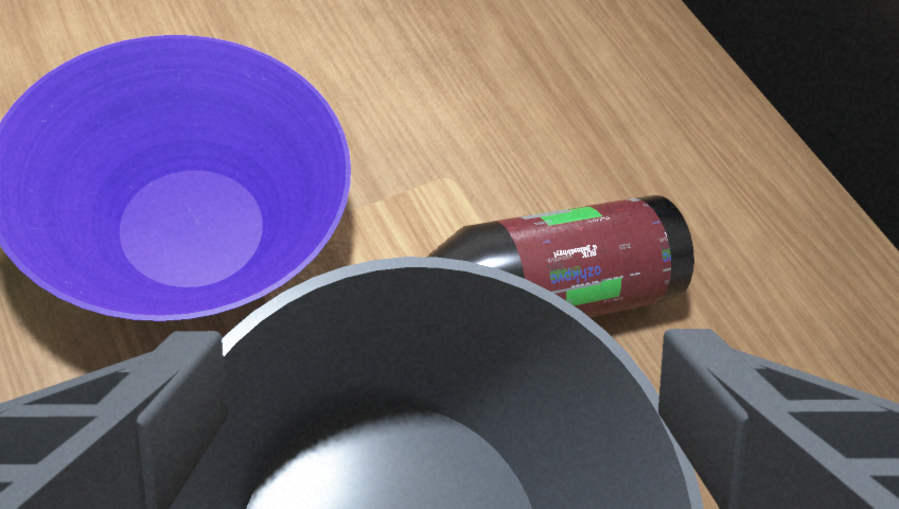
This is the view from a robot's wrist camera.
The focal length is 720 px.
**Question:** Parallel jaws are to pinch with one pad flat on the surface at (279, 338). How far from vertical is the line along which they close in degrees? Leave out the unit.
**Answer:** 88

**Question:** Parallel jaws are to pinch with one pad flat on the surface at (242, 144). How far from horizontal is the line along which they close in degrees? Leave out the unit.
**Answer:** 36

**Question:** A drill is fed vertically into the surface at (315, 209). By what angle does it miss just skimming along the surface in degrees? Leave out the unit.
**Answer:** 35

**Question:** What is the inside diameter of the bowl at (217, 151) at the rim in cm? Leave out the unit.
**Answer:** 16.6

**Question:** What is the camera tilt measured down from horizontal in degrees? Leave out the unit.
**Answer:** 59

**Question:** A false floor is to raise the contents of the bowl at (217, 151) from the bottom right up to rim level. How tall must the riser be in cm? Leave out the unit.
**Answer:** 6.2

